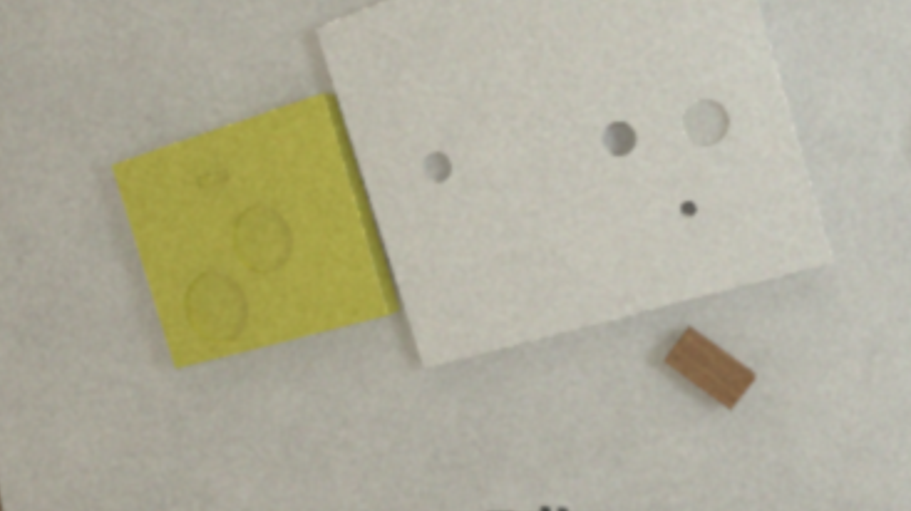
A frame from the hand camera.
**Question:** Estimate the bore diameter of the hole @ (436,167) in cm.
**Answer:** About 1.5 cm.

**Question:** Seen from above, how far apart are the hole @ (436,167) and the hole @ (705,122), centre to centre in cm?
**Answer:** About 12.7 cm.

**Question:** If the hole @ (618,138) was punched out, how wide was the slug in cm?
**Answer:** About 1.6 cm.

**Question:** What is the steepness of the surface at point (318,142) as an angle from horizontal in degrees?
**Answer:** About 0°.

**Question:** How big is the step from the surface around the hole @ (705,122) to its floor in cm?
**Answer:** About 0.3 cm.

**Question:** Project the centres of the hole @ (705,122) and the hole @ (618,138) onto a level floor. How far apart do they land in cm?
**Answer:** About 3.9 cm.

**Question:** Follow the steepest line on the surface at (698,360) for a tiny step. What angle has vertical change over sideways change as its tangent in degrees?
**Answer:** About 1°.

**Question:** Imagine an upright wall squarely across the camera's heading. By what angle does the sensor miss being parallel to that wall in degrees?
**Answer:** About 68°.

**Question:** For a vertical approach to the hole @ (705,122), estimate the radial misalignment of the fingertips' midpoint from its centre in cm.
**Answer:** About 4.7 cm.

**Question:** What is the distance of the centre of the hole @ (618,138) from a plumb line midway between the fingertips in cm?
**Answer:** About 5.8 cm.

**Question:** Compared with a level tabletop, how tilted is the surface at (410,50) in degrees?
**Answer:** About 0°.

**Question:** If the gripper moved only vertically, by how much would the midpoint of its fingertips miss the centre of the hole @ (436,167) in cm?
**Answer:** About 13.2 cm.

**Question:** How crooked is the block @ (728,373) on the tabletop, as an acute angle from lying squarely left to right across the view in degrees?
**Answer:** About 33°.

